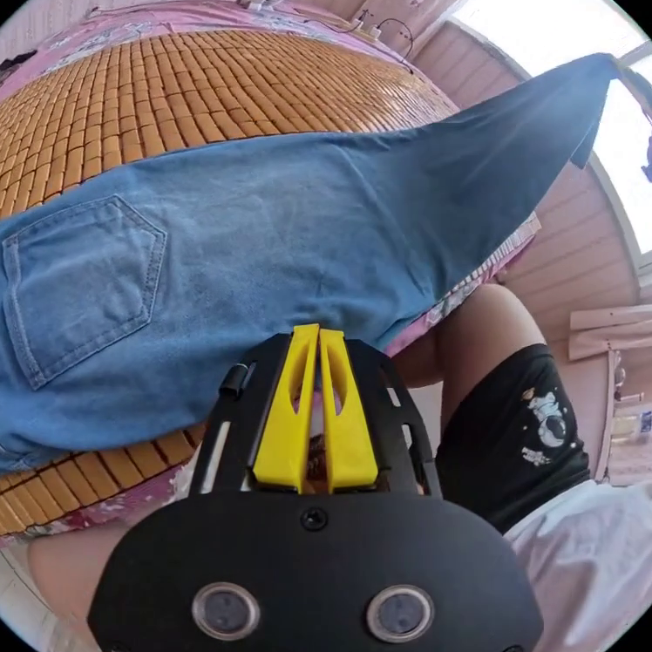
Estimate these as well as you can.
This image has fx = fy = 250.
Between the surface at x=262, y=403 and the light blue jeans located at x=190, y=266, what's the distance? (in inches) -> 6.5 in
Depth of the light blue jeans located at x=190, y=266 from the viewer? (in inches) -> 7.5 in
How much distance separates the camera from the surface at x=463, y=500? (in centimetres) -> 25.2 cm
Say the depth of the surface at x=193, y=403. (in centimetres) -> 17.8 cm
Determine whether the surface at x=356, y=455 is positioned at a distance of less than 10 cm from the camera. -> yes
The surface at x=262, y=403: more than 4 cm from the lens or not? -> yes
